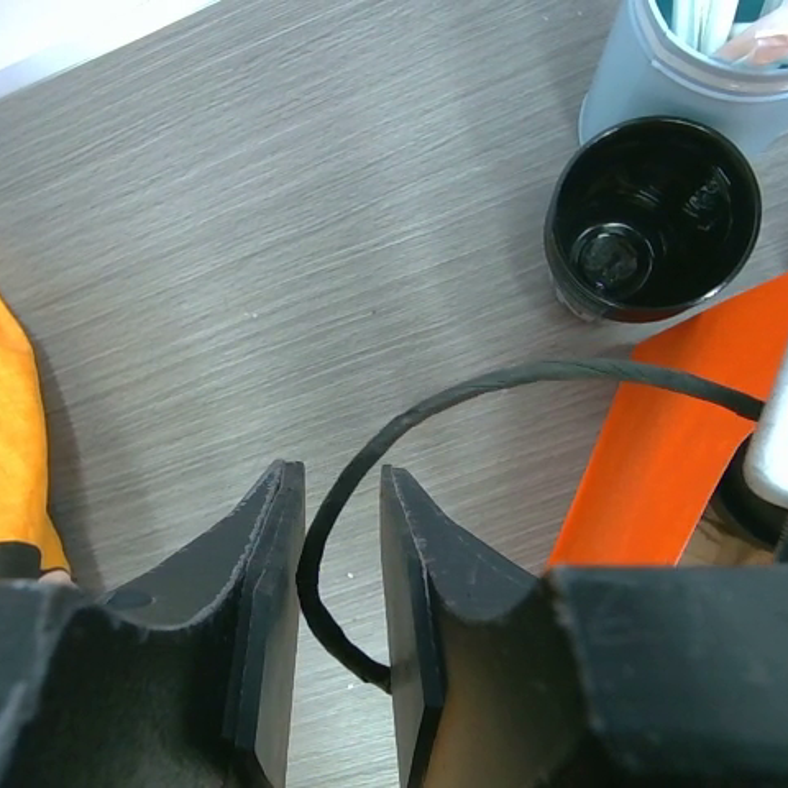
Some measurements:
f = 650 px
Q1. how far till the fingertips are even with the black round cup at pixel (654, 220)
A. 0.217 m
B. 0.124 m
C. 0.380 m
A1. A

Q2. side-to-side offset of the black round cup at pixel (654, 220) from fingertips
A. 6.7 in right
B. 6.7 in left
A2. A

